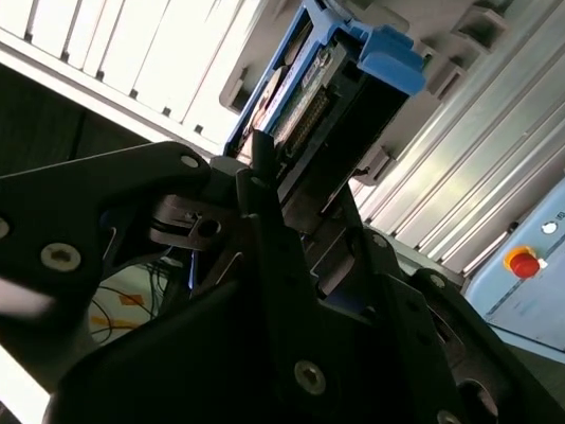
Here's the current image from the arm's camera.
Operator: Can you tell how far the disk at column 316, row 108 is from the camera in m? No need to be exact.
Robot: Its depth is about 0.13 meters.
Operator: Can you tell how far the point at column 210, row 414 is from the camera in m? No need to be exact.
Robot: Its depth is about 0.06 meters.
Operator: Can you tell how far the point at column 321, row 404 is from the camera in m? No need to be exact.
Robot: Its depth is about 0.06 meters.
